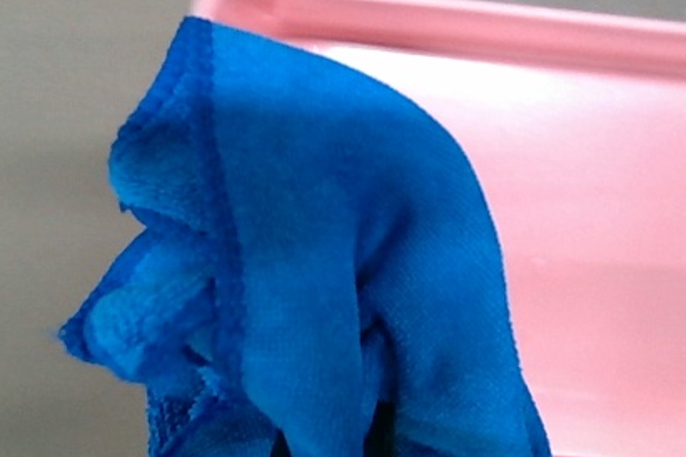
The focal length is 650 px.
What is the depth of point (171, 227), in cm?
15.0
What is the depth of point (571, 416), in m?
0.36
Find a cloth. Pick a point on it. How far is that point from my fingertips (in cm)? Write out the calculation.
Where the fingertips would meet: pixel (338, 439), depth ≈ 16.4 cm
Cloth: pixel (307, 277), depth ≈ 13.8 cm
Ahead = object depth - fingertip depth = 13.8 - 16.4 = -2.6 cm
Right of the fingertips ≈ -0.5 cm
Down from the fingertips ≈ -4.4 cm
Straight-line distance = √(ahead² + right² + down²) = √((-2.6)² + (-0.5)² + (-4.4)²) = 5.1 cm
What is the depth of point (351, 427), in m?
0.13
